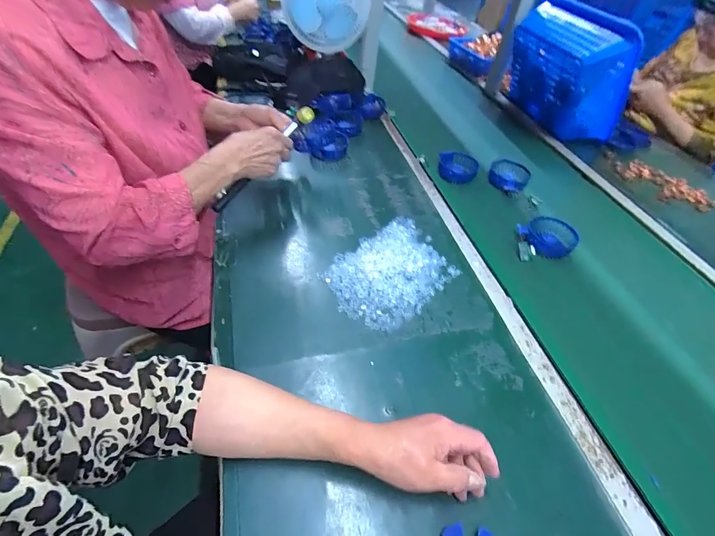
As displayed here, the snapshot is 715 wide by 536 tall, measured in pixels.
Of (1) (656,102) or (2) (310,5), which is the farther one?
(1) (656,102)

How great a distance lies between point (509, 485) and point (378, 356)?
202mm

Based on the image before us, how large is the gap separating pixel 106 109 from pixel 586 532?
73.1cm

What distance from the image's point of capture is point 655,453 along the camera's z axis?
20.14 inches

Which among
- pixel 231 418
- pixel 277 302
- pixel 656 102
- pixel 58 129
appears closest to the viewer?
pixel 231 418

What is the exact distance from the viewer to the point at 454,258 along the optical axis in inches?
23.57

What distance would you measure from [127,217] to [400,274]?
15.26 inches

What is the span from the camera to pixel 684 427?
19.80 inches

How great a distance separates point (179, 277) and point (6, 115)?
347mm

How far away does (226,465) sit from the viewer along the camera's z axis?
37.7 cm

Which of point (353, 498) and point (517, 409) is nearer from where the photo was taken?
point (353, 498)

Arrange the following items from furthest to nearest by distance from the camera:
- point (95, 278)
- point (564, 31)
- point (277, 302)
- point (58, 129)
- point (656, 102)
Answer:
1. point (656, 102)
2. point (564, 31)
3. point (95, 278)
4. point (277, 302)
5. point (58, 129)

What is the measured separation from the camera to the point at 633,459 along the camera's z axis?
523 millimetres

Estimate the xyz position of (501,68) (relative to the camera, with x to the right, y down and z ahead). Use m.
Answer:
(0.452, -0.626, 1.112)

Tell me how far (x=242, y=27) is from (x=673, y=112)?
1.374 m

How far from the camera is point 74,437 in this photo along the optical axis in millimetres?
258

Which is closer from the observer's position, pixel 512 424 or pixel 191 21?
pixel 512 424

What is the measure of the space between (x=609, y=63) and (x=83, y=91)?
1019 millimetres

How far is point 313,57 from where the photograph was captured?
39.08 inches

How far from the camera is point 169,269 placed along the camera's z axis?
2.164 ft

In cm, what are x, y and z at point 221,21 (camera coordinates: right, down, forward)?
(-44.4, -81.0, 116.0)

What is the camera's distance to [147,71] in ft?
1.711

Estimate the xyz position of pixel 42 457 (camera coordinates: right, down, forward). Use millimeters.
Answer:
(-213, 129, 240)
